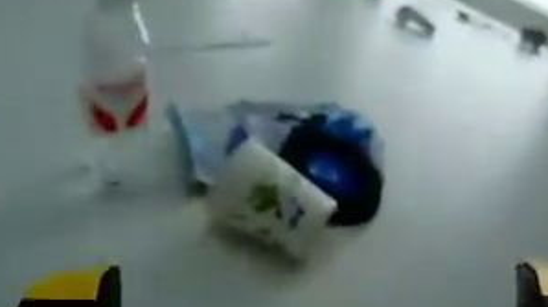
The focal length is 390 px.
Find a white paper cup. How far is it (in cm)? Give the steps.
Location: (260, 195)
Endpoints: (221, 172), (320, 232)
Span in pixels = sqrt((320 - 221)^2 + (232 - 172)^2) = 116 px
Real span: about 8.4 cm
Distance = focal length * real span / span in pixels = 390 * 8.4 / 116 = 28.2 cm
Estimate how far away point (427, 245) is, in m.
0.339
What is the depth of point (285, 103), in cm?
47.4
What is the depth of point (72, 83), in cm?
41.4
